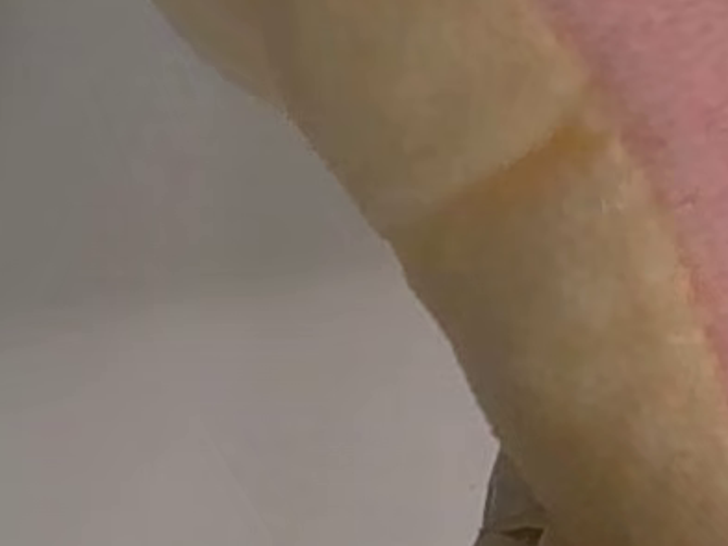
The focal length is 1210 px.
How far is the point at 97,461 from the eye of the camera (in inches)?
8.76

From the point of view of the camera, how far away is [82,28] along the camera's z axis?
0.25 m

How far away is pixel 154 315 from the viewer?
23.1 cm

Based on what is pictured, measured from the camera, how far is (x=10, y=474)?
8.73 inches

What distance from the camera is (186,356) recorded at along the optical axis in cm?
22.8

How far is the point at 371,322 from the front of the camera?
23.1cm

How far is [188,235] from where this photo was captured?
0.23 m

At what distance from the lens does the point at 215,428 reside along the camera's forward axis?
0.22 m

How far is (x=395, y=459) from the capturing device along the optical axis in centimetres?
22.3
